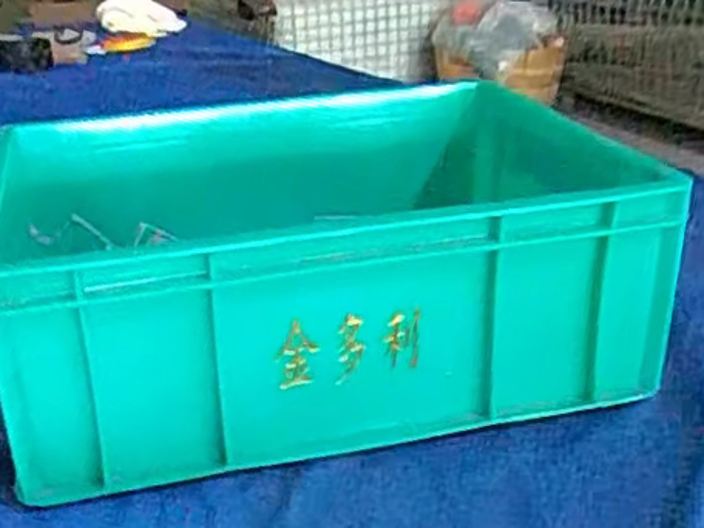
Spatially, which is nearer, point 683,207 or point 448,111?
point 683,207

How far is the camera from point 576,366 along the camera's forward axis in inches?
22.82

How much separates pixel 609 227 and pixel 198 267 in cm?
23.0

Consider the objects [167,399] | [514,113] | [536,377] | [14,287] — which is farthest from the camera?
[514,113]

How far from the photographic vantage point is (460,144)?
735mm

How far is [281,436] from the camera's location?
538mm

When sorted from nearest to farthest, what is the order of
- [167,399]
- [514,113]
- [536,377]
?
1. [167,399]
2. [536,377]
3. [514,113]

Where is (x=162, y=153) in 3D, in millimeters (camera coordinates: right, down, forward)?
(-152, -89, 754)

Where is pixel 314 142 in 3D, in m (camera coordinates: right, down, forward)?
(-0.031, -0.098, 0.768)

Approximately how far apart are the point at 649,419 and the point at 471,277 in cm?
14.7

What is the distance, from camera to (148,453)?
1.701 feet

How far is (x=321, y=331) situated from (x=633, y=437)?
19.7 centimetres

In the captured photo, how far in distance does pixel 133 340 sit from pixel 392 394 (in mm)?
155

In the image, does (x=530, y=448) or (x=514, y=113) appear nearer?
(x=530, y=448)

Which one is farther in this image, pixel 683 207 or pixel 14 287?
pixel 683 207

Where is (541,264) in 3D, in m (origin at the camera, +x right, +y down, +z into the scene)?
(0.107, 0.000, 0.541)

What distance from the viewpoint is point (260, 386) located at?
1.724 ft

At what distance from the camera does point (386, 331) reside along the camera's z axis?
0.534m

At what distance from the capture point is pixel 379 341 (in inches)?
21.12

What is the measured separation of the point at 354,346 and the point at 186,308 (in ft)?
0.328

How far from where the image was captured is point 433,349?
547mm

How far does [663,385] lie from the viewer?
587mm

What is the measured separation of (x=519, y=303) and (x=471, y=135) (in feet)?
0.720
